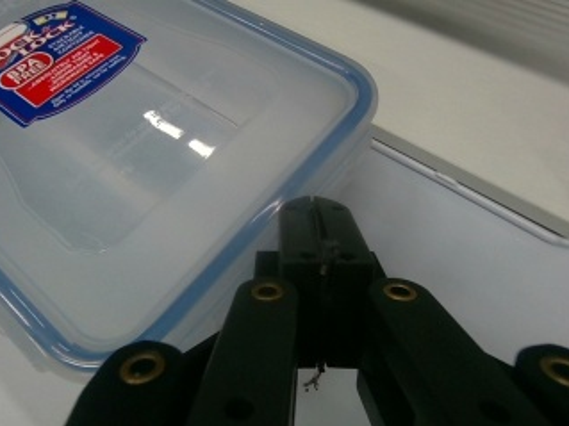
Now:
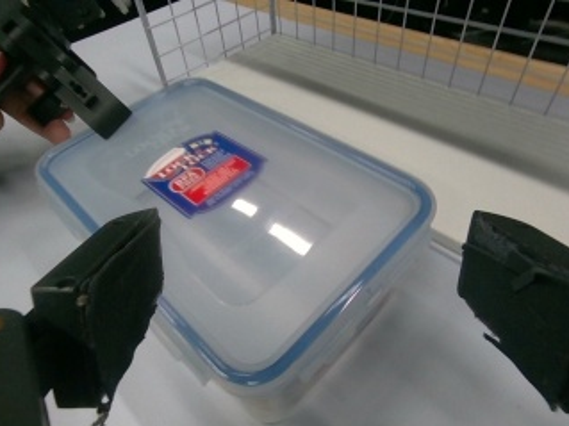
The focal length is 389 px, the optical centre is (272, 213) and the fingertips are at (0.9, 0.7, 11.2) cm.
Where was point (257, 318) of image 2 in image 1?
[126, 265]
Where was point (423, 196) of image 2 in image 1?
[361, 84]
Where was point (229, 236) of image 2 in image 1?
[86, 148]
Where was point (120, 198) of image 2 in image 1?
out of view
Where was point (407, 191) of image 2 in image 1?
[339, 77]
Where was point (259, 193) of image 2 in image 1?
[134, 85]
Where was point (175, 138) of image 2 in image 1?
[13, 10]
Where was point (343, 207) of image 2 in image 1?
[255, 99]
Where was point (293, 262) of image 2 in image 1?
[183, 178]
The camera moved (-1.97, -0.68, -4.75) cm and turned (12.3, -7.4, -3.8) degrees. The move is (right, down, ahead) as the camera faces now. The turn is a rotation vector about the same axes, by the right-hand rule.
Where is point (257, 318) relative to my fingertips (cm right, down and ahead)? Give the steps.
In image 1: (126, 265)
Lens distortion: small
Corrected for the turn = (126, 265) rotated by (-12.3, 7.4, 3.8) degrees = (169, 341)
Parallax in x = 169 - 257 = -88 px
Pixels from centre = 169 - 272 = -103 px
Depth = (focal length × move right - pixels from centre × move ahead) / parallax = (389 × (-1.97) - (-103) × (-4.75)) / (-88) = (-766.33 - 489.25) / (-88) = -1255.58 / (-88) = 14.3 cm
Right of the camera = (x - centre x) × depth / focal length = (257 - 272) × 14.3 / 389 = -0.6 cm
Down from the camera = (y - centre y) × depth / focal length = (318 - 213) × 14.3 / 389 = 3.9 cm
From the fingertips = (right, down, depth) - fingertips = (-0.6, 3.9, 14.3) - (0.9, 0.7, 11.2) = (-1.5, 3.2, 3.1) cm
Between the fingers? no
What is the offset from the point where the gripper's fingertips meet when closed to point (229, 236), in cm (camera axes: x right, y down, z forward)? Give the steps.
In image 1: (86, 148)
Lens distortion: small
Corrected for the turn = (86, 148) rotated by (-12.3, 7.4, 3.8) degrees = (148, 224)
Parallax in x = 148 - 229 = -81 px
Pixels from centre = 148 - 272 = -124 px
Depth = (focal length × move right - pixels from centre × move ahead) / parallax = (389 × (-1.97) - (-124) × (-4.75)) / (-81) = (-766.33 - 589) / (-81) = -1355.33 / (-81) = 16.7 cm
Right of the camera = (x - centre x) × depth / focal length = (229 - 272) × 16.7 / 389 = -1.8 cm
Down from the camera = (y - centre y) × depth / focal length = (236 - 213) × 16.7 / 389 = 1.0 cm
From the fingertips = (right, down, depth) - fingertips = (-1.8, 1.0, 16.7) - (0.9, 0.7, 11.2) = (-2.7, 0.3, 5.5) cm
Between the fingers? no
